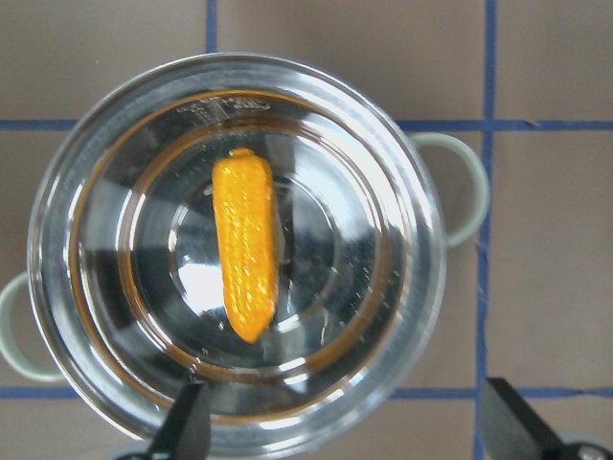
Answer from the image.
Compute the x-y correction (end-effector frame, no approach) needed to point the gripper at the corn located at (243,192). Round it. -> The offset is 0.06 m left and 0.07 m up.
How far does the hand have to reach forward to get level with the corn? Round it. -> Estimated 0.15 m.
